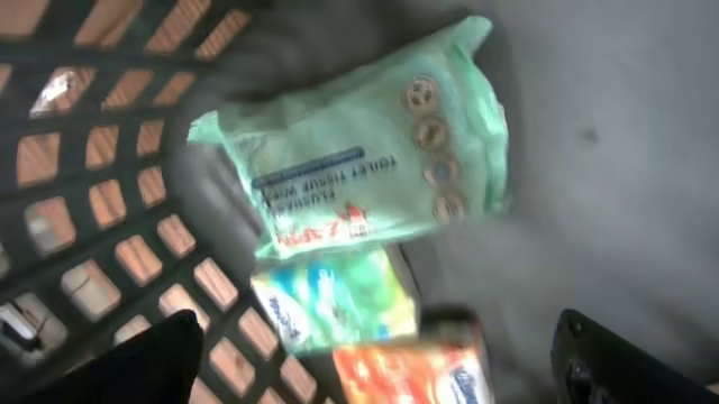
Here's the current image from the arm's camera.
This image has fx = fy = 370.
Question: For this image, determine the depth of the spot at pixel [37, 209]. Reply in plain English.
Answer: 0.134 m from the camera.

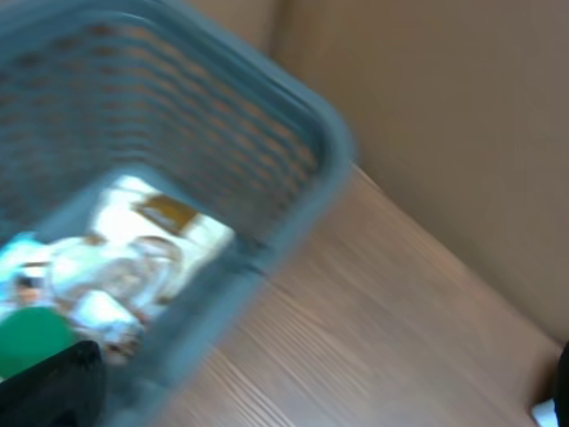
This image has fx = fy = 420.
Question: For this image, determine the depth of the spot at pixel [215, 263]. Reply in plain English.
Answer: 0.544 m from the camera.

